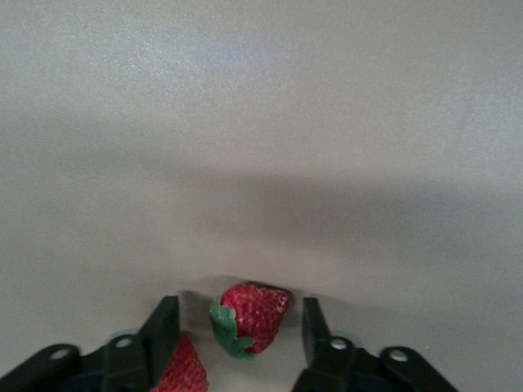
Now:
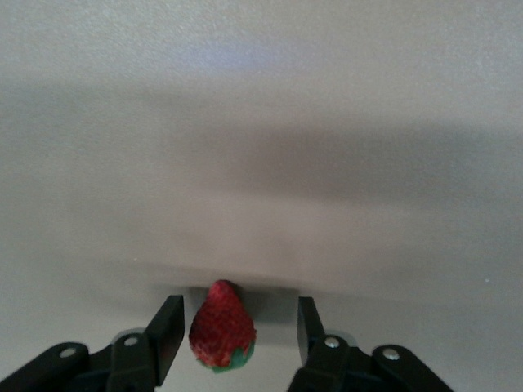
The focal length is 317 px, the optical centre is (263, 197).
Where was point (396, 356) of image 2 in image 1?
on the gripper
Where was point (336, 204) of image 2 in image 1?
[289, 267]
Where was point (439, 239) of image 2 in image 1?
[382, 306]
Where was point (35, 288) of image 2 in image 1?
out of view
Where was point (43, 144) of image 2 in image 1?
[27, 192]
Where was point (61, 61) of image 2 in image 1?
[55, 123]
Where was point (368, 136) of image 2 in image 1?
[320, 209]
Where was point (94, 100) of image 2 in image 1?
[79, 158]
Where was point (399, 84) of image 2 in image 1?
[347, 167]
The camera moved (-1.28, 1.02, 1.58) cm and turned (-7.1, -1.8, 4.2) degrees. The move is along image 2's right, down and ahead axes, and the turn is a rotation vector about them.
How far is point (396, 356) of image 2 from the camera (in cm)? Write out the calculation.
In image 1: it moves with the camera, so can't triangulate
Estimated depth ≈ 10.3 cm
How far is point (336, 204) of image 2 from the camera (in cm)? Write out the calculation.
In image 1: (289, 267)
Lens distortion: small
Without the rotation = (289, 267) rotated by (7.1, 1.8, -4.2) degrees = (302, 224)
Parallax in x = 302 - 336 = -34 px
Pixels from centre = 302 - 263 = 39 px
Depth = (focal length * move right - pixels from centre * move ahead) / parallax = (317 * (-1.28) - 39 * 1.58) / (-34) = (-405.76 - 61.62) / (-34) = -467.38 / (-34) = 13.7 cm
